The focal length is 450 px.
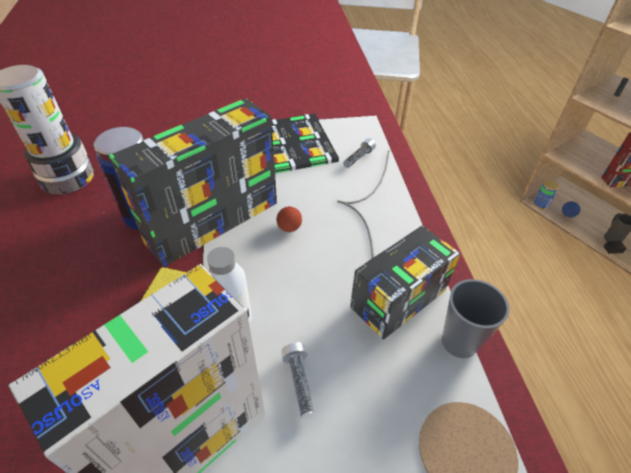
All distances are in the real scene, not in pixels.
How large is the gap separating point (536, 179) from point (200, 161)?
178.2 centimetres

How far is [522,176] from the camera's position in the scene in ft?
7.049

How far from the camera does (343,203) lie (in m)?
0.734

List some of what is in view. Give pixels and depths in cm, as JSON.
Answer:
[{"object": "box", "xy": [402, 280], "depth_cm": 53.3}, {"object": "bolt", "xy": [299, 376], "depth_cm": 51.3}]

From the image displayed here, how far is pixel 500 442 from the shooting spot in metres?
0.485

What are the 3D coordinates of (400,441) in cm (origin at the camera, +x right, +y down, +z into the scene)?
(9.2, 22.2, 48.8)

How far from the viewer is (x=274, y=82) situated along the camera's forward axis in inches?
39.42

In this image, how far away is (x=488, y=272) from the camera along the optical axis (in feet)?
5.762

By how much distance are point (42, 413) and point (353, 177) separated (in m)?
0.588

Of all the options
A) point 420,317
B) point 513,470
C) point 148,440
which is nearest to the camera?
point 148,440

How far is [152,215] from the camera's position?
57.4cm

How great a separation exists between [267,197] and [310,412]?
0.343 meters

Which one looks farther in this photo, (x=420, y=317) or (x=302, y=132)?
(x=302, y=132)

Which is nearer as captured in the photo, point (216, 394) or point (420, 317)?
point (216, 394)

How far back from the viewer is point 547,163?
1917mm

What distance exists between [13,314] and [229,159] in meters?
0.347

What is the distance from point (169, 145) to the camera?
22.28 inches

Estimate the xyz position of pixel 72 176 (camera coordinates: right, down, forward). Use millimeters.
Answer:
(-392, -96, 729)
